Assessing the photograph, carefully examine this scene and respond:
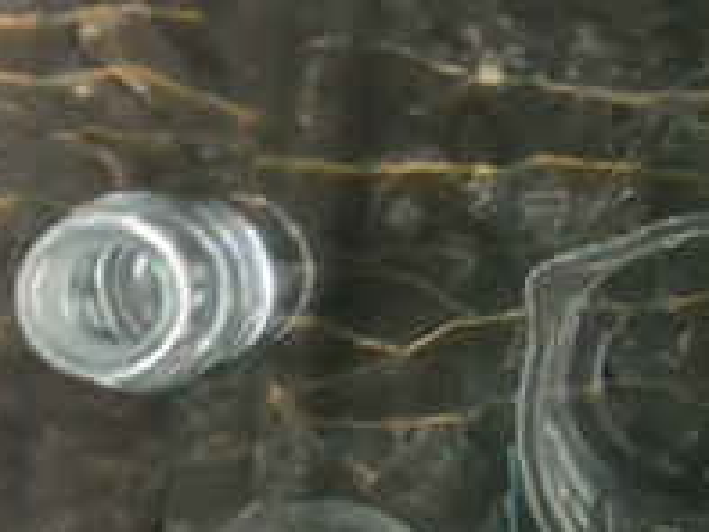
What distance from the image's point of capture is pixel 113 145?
42.8 centimetres

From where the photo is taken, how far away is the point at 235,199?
42.5 cm

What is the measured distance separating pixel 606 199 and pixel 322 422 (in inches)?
3.66

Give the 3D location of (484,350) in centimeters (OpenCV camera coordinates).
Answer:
(3.3, 2.2, 41.7)

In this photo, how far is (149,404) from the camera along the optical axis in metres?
0.431

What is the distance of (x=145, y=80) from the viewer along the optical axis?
1.399ft

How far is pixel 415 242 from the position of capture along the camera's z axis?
1.372ft

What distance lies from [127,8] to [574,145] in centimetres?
11.7

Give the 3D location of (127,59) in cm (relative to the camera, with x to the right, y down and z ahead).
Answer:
(-5.6, -5.2, 42.7)

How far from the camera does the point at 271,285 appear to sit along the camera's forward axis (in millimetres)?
420

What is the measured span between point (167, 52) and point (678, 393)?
0.156 meters

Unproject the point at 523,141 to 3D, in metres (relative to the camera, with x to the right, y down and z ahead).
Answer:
(0.043, -0.032, 0.413)

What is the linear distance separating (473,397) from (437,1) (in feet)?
0.332

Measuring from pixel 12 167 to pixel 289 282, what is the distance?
0.075m

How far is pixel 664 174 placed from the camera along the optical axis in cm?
40.8

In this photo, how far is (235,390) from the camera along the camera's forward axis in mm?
426

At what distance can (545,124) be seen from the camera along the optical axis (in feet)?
1.351
